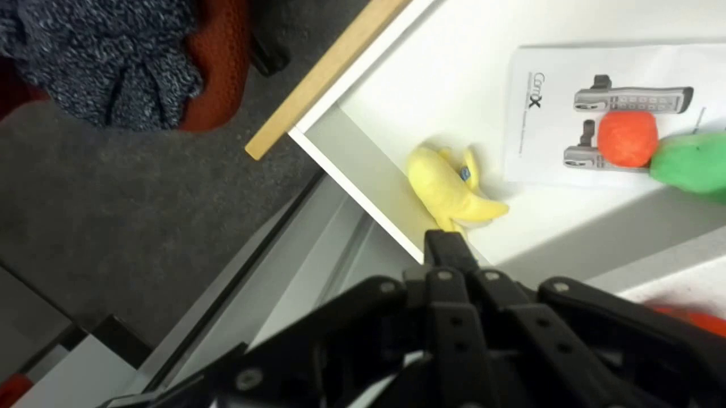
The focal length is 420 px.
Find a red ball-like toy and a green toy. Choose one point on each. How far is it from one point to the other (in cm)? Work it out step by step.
Red ball-like toy: pixel (628, 138), depth ≈ 38.3 cm
Green toy: pixel (694, 161), depth ≈ 35.9 cm
Difference in the image plane ≈ 4.8 cm
Depth difference = 38.3 − 35.9 = 2.4 cm
Total distance = √(difference in the image plane² + depth difference²) = √(4.8² + 2.4²) = 5.4 cm
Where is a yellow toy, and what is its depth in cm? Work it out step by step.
Pixel: (437, 190)
Edge pixels: (427, 141), (476, 225)
Apparent size = √((476 − 427)² + (225 − 141)²) = 97 px
Actual size ≈ 12.0 cm
Distance from the camera = focal length × actual size / apparent size = 420 × 12.0 / 97 = 52.0 cm
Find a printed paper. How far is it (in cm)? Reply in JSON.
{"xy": [544, 152], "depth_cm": 46.5}
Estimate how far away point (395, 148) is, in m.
0.529
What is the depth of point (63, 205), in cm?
211.2
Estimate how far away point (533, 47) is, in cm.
41.5
